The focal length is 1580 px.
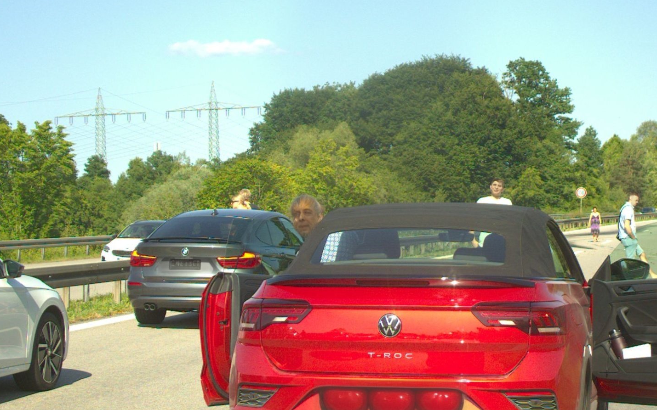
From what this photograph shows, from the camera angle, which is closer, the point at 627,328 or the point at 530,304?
the point at 530,304

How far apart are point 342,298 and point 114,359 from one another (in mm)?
8390

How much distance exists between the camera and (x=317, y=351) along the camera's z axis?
744 cm

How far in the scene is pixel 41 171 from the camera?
74.8 meters

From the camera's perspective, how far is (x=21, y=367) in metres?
12.2

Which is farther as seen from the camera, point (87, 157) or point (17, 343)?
point (87, 157)

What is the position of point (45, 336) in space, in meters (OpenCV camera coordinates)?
(-2.25, 1.04, 12.60)

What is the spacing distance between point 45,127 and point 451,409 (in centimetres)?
7251

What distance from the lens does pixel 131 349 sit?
1660 cm

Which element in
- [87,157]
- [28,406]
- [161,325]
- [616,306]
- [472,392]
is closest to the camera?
[472,392]

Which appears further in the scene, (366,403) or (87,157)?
(87,157)

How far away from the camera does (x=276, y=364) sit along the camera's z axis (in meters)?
7.53

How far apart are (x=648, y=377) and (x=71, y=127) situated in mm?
69284

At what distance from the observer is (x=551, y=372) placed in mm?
7243

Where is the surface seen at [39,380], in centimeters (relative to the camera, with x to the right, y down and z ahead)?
(-232, 140, 1270)

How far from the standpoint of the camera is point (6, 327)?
11854mm

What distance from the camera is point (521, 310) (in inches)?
287

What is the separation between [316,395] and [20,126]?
7049 cm

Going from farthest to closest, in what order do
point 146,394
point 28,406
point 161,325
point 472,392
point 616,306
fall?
point 161,325, point 146,394, point 28,406, point 616,306, point 472,392

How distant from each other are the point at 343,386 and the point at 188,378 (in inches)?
263

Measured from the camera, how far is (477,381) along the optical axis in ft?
23.9

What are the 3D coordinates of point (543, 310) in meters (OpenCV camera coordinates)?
(1.01, 0.49, 7.35)

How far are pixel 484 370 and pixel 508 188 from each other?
15.5 metres
